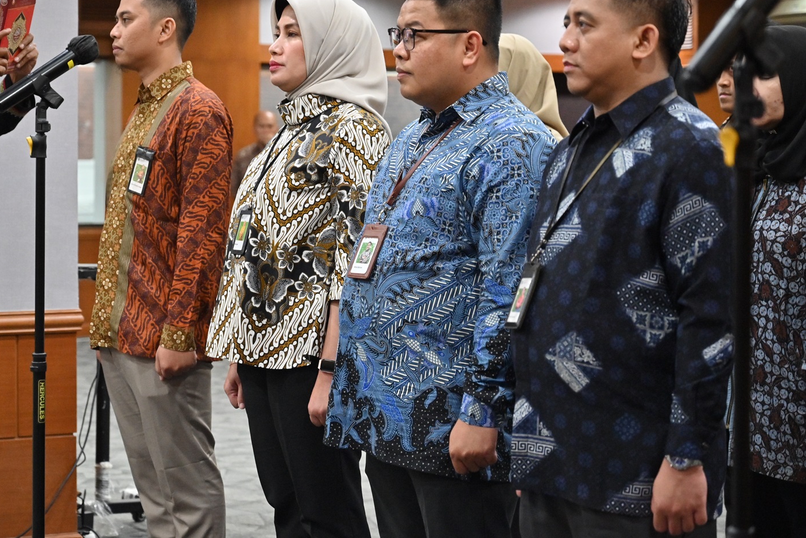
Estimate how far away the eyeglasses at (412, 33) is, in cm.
368.0
